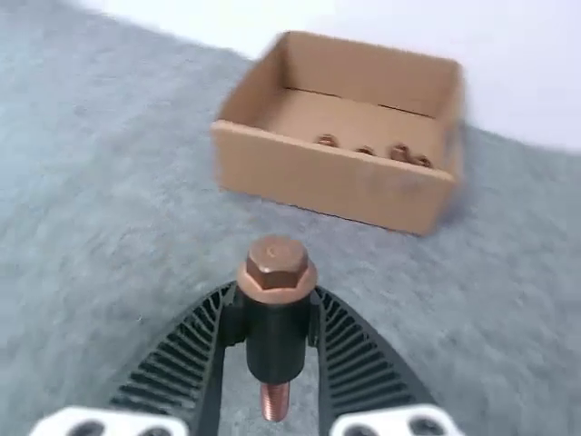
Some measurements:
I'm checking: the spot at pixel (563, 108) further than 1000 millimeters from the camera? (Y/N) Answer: N
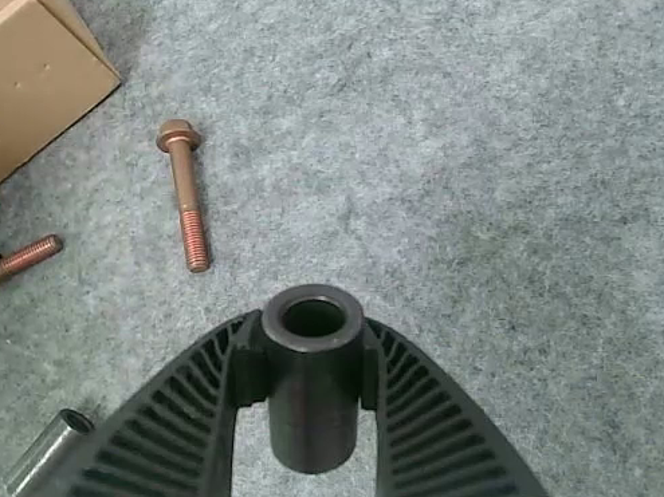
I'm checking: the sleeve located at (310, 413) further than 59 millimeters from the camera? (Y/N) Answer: Y
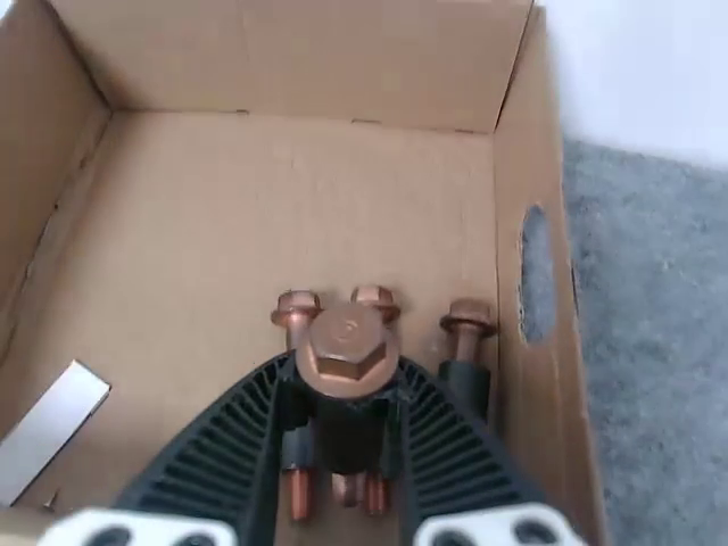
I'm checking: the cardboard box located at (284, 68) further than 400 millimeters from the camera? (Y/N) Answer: N
